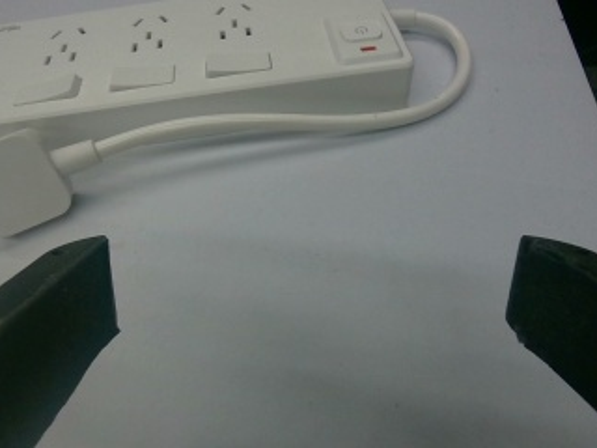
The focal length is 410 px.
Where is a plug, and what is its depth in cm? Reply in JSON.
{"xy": [6, 178], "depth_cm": 15.3}
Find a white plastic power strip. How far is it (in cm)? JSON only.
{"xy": [92, 84], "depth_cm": 18.4}
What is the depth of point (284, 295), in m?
0.144
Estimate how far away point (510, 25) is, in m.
0.224
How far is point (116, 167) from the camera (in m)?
0.188
